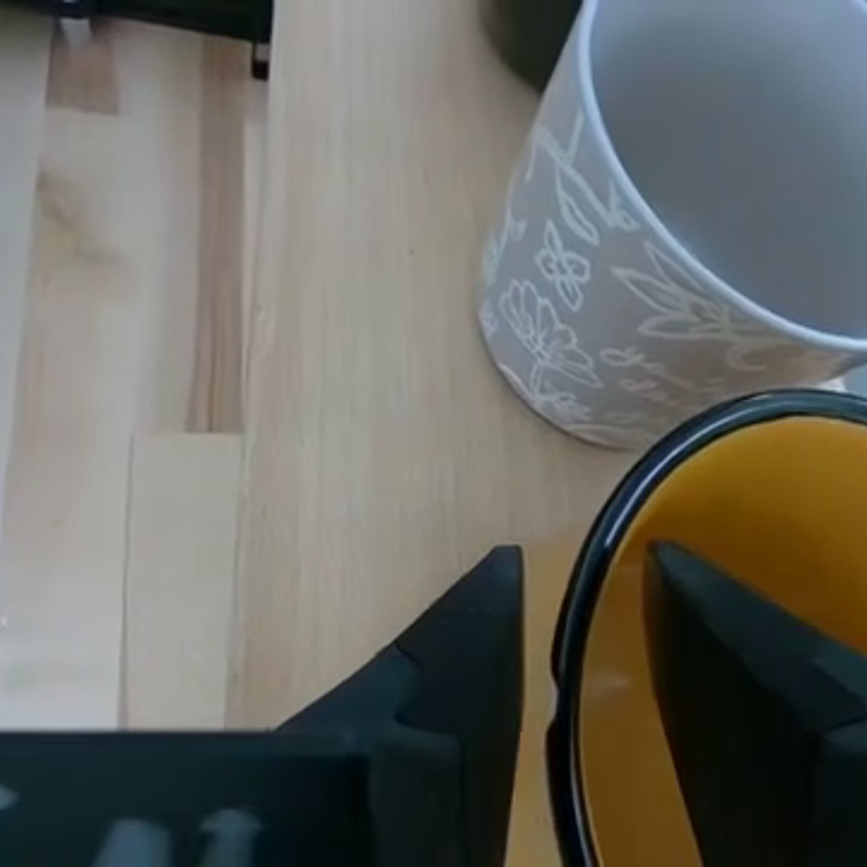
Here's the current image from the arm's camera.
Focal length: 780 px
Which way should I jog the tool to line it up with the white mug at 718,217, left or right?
right

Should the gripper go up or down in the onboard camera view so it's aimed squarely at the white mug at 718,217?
up

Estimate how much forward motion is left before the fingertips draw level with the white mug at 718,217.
124 mm

